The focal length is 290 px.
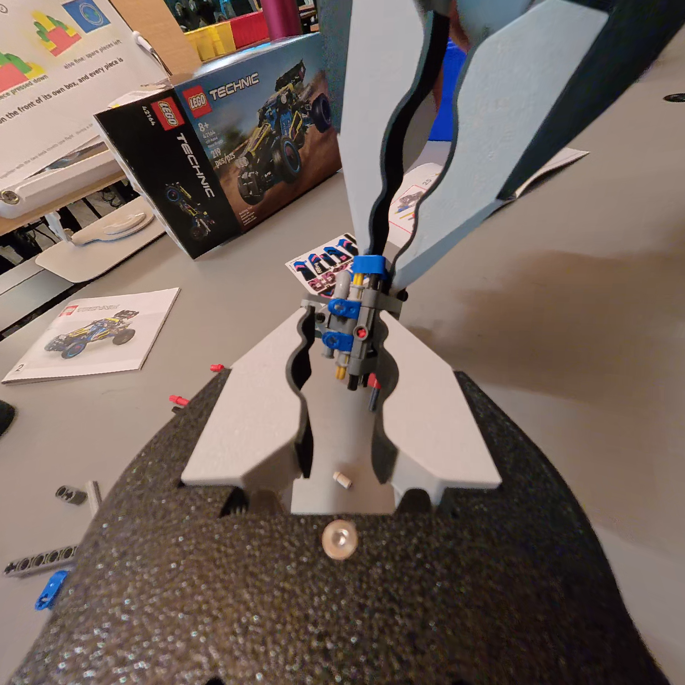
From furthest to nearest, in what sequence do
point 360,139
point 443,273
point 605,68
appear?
point 443,273 → point 360,139 → point 605,68

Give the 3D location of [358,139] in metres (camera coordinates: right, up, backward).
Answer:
(0.006, 0.074, -0.104)

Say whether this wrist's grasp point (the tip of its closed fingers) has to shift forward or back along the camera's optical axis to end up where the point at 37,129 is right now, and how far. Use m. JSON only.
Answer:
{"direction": "forward", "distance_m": 0.116}

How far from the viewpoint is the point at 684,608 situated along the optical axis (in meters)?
0.111

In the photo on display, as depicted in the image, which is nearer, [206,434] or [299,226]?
[206,434]

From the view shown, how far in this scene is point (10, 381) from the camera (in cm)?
26.0

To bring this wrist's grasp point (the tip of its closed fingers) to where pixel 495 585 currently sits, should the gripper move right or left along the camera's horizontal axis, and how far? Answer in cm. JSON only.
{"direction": "right", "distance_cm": 2.4}

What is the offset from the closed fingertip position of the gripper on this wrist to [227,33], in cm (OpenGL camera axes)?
(-59.5, 159.0, -133.9)

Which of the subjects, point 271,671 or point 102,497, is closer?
point 271,671

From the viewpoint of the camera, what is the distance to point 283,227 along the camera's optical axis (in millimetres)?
354

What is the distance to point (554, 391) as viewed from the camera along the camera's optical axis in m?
0.172

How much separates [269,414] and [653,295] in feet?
0.896

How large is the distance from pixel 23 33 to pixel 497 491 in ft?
1.623

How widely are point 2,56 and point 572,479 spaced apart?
538mm

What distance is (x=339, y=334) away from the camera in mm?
134

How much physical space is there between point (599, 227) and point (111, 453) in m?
0.430

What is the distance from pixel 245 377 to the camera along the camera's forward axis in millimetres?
91

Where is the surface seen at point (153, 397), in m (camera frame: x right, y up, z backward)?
(-0.147, -0.042, -0.222)

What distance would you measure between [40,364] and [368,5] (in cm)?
35.2

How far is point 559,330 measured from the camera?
0.198 metres

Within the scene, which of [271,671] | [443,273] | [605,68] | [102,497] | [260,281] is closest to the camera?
[271,671]

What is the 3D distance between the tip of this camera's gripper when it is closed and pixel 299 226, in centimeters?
24.1

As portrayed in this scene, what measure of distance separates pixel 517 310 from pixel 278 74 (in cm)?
34.4

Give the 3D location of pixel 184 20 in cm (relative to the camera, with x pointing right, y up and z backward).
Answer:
(-97.8, 199.2, -177.6)

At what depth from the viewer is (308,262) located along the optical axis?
0.981ft

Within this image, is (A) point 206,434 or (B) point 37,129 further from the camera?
(B) point 37,129

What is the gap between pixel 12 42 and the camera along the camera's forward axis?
259 millimetres
